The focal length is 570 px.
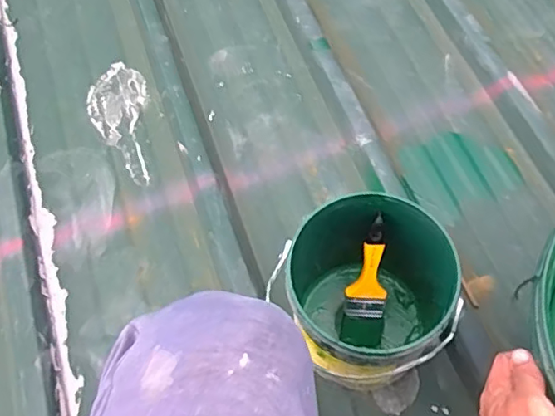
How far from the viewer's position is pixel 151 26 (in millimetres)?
1013

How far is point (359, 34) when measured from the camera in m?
0.978

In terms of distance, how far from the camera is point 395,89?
3.021 feet

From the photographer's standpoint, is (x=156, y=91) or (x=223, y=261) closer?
(x=223, y=261)

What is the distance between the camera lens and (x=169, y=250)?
31.92 inches

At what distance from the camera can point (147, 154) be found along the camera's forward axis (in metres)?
0.892

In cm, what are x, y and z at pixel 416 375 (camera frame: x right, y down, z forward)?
(17.6, 21.3, 71.6)

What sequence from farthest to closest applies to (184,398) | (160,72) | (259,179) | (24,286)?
(160,72), (259,179), (24,286), (184,398)

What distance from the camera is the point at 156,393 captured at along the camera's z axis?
0.354 metres

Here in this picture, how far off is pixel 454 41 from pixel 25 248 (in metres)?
0.750

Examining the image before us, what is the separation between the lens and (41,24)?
3.451 feet

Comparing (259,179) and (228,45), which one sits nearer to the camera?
(259,179)

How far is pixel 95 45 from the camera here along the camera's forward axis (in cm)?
101.5

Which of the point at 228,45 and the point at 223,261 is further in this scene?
the point at 228,45

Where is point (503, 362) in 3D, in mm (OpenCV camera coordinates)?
(182, 124, 452)

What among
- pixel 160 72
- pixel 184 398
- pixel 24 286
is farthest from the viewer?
pixel 160 72

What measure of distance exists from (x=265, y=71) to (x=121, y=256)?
0.385 metres

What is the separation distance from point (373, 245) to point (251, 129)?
340mm

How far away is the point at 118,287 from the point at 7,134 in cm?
32.9

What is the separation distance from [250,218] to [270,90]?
23.4 centimetres

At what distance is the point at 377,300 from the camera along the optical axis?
0.687 meters

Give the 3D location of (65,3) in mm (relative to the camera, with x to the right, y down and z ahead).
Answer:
(-398, -384, 1074)

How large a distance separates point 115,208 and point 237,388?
0.552 metres
